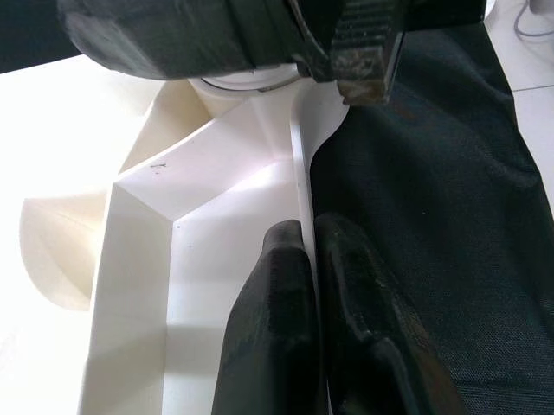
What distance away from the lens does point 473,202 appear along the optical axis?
12.5 cm

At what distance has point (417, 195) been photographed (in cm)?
12.9

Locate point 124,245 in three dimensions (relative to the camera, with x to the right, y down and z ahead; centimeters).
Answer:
(-5.6, 1.4, 12.6)

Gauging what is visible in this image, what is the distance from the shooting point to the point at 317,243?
3.05 inches

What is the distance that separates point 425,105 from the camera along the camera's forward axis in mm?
148

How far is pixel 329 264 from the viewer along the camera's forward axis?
6.9cm

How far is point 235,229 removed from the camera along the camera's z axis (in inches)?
4.98

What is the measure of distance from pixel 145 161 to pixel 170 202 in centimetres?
2.0

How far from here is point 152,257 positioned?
0.436ft

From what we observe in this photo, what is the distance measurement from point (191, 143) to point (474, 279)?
0.10 metres

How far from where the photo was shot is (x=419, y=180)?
5.14 inches

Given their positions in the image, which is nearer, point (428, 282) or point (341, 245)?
point (341, 245)

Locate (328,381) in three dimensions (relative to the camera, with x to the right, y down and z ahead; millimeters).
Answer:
(8, 32, 65)

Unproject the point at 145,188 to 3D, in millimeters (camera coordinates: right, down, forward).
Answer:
(-51, -7, 134)

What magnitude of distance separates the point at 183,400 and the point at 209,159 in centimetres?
7.9

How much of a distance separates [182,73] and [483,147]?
0.12 m

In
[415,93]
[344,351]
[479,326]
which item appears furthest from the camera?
[415,93]

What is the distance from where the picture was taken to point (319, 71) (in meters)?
0.07

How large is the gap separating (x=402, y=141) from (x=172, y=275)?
0.10 metres

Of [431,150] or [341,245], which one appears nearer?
[341,245]

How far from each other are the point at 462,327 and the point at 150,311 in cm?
10.4

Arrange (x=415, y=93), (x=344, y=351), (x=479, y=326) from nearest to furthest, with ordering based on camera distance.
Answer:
(x=344, y=351) → (x=479, y=326) → (x=415, y=93)
